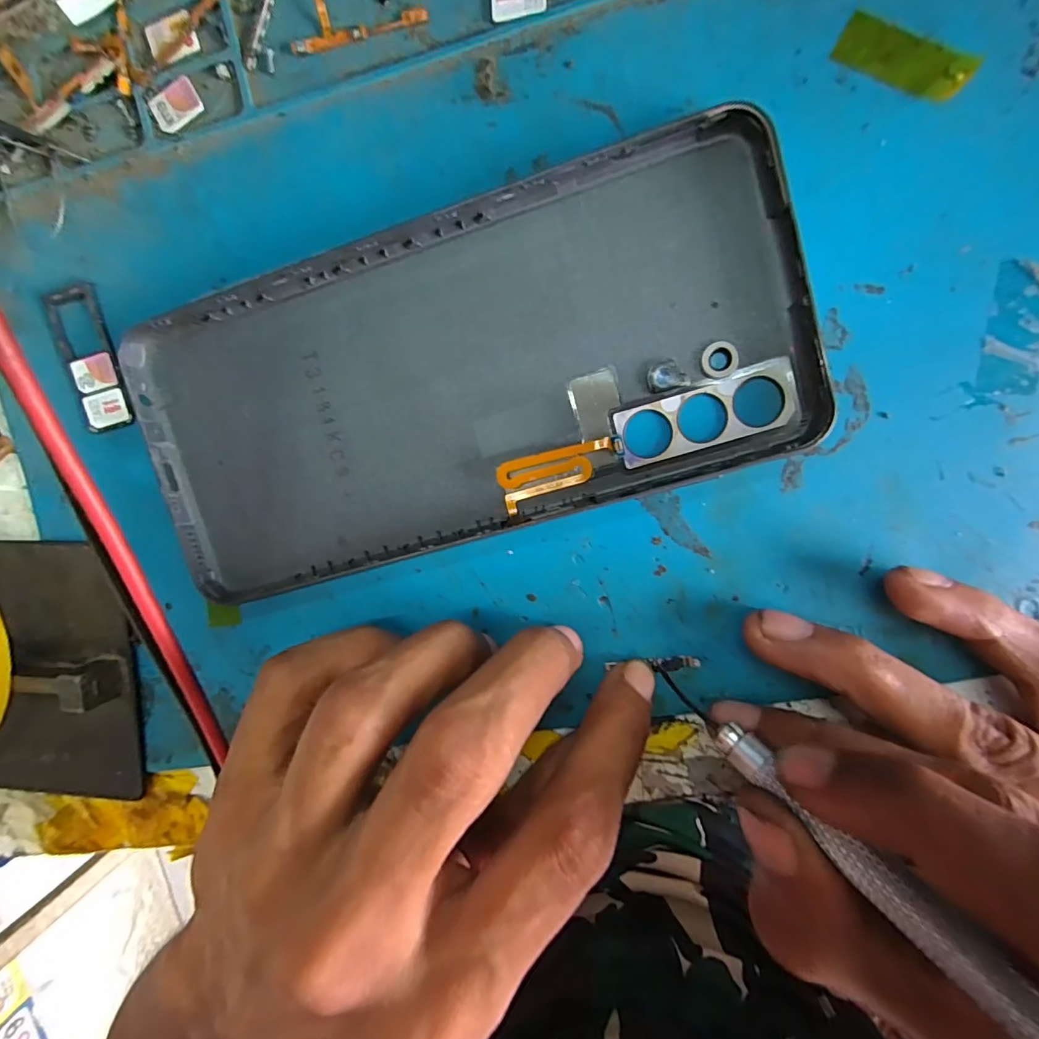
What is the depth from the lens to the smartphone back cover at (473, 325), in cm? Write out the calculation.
Opposite edges: (158, 478), (802, 266)
Actual size across the line of sight ≈ 16.7 cm
Size in the image = √((802 − 158)² + (478 − 266)²) = 678 px
Focal length ≈ 490 px
Distance = focal length × actual size / size in the image = 490 × 16.7 / 678 = 12.1 cm
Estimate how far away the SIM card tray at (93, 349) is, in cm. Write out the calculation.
Opposite edges: (64, 287), (112, 429)
Actual size across the line of sight ≈ 4.1 cm
Size in the image = √((112 − 64)² + (429 − 287)²) = 150 px
Distance = focal length × actual size / size in the image = 490 × 4.1 / 150 = 13.4 cm
